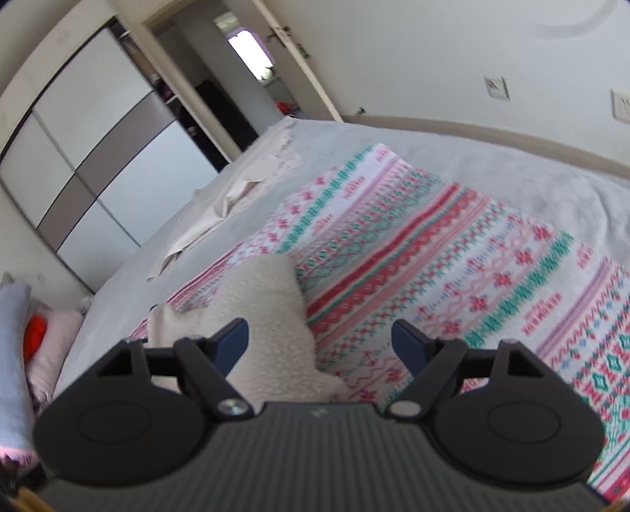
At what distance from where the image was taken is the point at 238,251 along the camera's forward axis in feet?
1.51

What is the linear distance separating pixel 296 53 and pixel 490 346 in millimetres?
1908

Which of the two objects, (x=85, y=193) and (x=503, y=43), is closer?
(x=503, y=43)

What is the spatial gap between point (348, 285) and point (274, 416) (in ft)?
0.77

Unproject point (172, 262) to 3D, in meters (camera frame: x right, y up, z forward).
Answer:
(-0.389, -0.017, 0.712)

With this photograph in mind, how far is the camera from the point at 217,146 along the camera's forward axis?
5.993ft

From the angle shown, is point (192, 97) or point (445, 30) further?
point (192, 97)

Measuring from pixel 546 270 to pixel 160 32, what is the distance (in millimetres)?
4041

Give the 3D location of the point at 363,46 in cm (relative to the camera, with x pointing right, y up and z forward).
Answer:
(21.2, 98.7, 111.6)

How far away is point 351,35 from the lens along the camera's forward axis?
1.10m

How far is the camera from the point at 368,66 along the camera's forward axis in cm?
122.1

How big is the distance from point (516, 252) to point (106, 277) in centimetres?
256.7

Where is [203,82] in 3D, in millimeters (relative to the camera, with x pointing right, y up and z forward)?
(-1377, 2083, 2876)

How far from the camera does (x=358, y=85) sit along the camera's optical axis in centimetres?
142.7

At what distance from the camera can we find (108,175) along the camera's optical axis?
162.5 centimetres

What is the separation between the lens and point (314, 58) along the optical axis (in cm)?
152.3

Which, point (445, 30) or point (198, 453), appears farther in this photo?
point (445, 30)

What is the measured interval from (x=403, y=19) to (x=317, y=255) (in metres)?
1.04

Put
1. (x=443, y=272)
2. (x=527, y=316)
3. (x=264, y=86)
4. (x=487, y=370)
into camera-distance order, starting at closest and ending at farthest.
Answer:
(x=487, y=370) → (x=527, y=316) → (x=443, y=272) → (x=264, y=86)

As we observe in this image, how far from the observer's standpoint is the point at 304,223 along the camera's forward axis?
1.307 feet

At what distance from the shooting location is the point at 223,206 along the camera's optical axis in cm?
71.4

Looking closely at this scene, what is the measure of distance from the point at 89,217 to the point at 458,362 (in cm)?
241.6

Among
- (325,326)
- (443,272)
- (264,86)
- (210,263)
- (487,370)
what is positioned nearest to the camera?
(487,370)
